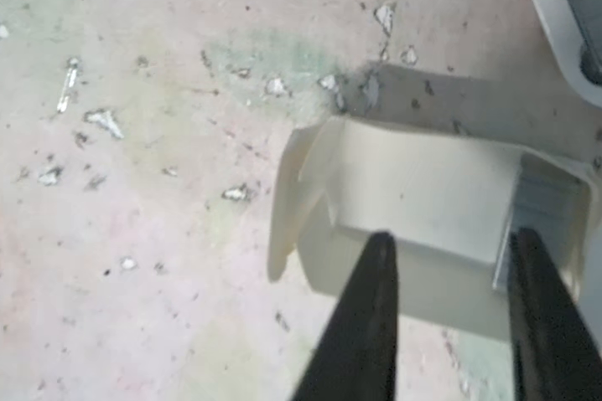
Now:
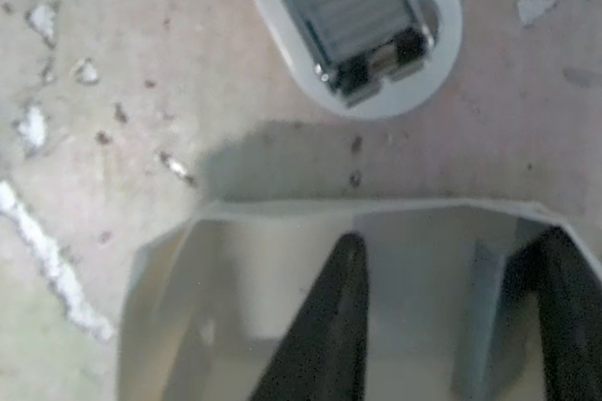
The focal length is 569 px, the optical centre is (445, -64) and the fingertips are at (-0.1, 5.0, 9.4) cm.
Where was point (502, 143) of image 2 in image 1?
out of view
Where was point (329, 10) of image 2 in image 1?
[601, 22]
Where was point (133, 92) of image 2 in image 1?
[438, 73]
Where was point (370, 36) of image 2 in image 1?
out of view
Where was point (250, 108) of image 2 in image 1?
[520, 95]
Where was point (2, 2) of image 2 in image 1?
[360, 1]
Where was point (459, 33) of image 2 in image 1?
out of view
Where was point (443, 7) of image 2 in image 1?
out of view
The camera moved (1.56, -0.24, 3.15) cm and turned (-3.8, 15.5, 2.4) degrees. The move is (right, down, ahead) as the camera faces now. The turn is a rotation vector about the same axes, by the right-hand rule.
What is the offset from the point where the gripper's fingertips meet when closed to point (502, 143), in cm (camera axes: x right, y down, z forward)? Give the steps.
Same point in image 1: out of view, so can't triangulate
Estimated depth ~ 9.8 cm
Right of the camera ~ 1.0 cm
Down from the camera ~ 3.4 cm
Offset = (right, down, depth) - fingertips = (1.0, 3.4, 9.8) - (-0.1, 5.0, 9.4) = (1.1, -1.6, 0.4) cm
Between the fingers? maybe
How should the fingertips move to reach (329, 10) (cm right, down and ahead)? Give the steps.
Same point in image 1: (601, 22)
Lens distortion: small
Without the rotation = (601, 22) rotated by (3.8, -15.5, -2.4) degrees = (445, -22)
Disparity in x = 445 - 329 = 116 px
Pixels from centre = 445 - 445 = 0 px
Depth = (focal length * move right - pixels from centre * move ahead) / disparity = (569 * 1.56 - 0 * 3.15) / 116 = (887.64 - 0) / 116 = 887.64 / 116 = 7.7 cm
Right of the camera = (x - centre x) * depth / focal length = (329 - 445) * 7.7 / 569 = -1.6 cm
Down from the camera = (y - centre y) * depth / focal length = (10 - (-64)) * 7.7 / 569 = 1.0 cm
Offset = (right, down, depth) - fingertips = (-1.6, 1.0, 7.7) - (-0.1, 5.0, 9.4) = (-1.5, -4.0, -1.7) cm
Between the fingers? no
